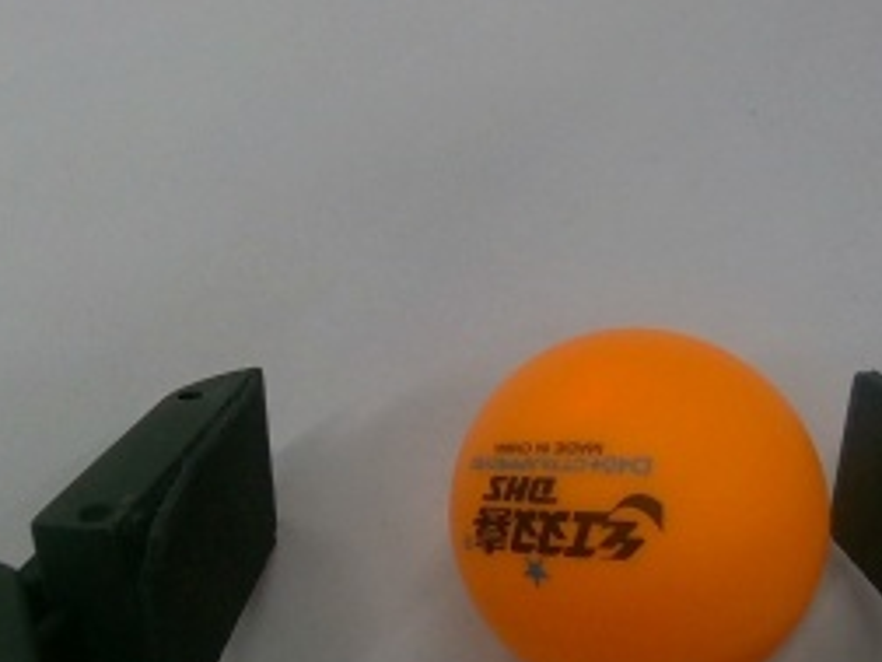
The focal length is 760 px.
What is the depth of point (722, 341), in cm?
12.0
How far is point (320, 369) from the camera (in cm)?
11.5
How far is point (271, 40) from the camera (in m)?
0.15
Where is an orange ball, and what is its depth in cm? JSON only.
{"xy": [638, 492], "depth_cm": 6.6}
